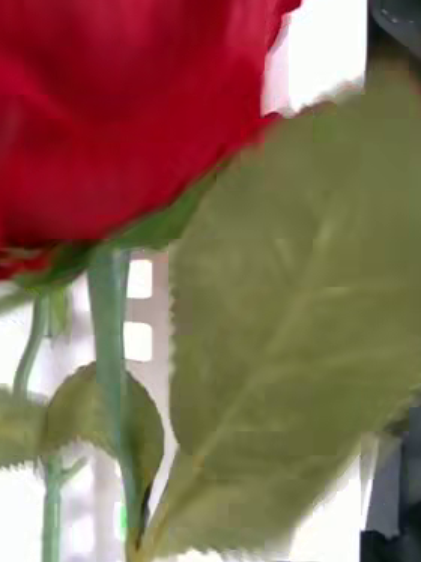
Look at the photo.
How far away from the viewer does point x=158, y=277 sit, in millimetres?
It's roughly 231 mm from the lens.
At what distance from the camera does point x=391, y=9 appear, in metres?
Roughly 1.368 m from the viewpoint.
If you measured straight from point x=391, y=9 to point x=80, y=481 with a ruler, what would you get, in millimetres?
About 1405 mm, straight-line.
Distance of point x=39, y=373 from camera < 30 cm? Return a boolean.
true
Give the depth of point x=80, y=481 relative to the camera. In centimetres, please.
I'd say 24.6 cm.
